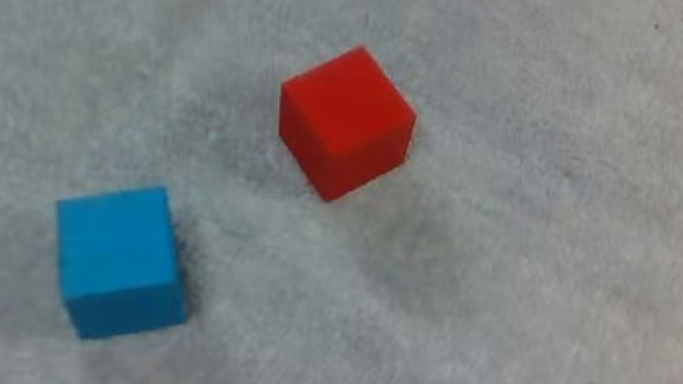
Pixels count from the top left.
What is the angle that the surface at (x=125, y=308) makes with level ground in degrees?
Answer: 90°
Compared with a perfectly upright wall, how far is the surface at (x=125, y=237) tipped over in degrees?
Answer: 88°
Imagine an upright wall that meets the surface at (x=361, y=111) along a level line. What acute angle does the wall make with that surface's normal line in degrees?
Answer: 1°
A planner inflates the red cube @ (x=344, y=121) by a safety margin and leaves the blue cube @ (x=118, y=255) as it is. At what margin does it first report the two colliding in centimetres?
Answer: 5.8 cm
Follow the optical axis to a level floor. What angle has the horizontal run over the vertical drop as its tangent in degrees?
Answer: 29°
